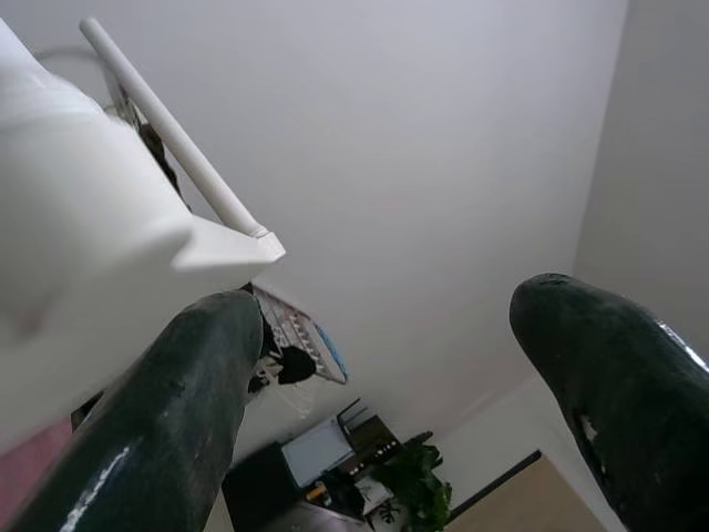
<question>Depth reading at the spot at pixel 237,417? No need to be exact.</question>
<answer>0.08m</answer>
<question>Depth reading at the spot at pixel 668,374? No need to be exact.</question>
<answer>0.06m</answer>
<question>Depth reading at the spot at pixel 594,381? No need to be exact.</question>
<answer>0.07m</answer>
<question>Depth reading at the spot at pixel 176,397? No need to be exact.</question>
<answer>0.06m</answer>
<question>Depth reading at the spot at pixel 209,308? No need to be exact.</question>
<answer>0.08m</answer>
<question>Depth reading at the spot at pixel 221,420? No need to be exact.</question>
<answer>0.07m</answer>
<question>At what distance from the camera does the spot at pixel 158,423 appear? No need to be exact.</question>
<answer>0.06m</answer>
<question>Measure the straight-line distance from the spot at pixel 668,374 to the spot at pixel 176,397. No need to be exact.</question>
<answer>0.07m</answer>
